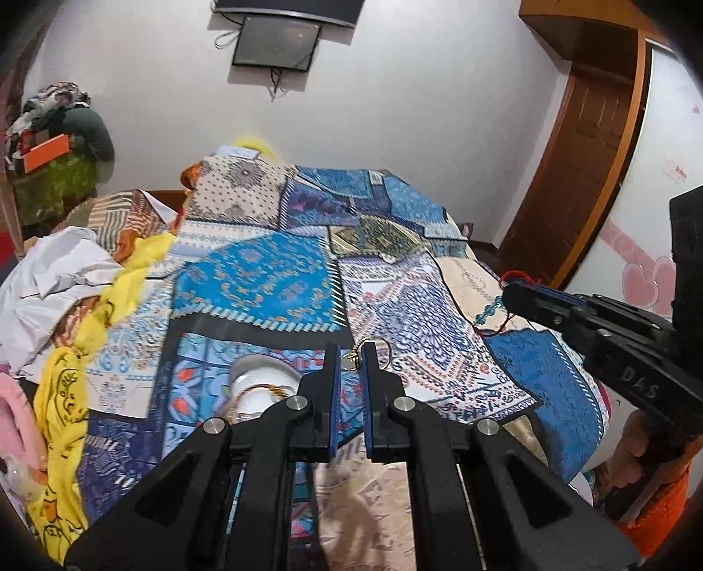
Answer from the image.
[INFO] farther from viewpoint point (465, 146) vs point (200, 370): point (465, 146)
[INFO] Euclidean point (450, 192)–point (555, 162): 3 feet
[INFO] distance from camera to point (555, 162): 5 feet
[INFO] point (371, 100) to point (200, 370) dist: 5 feet
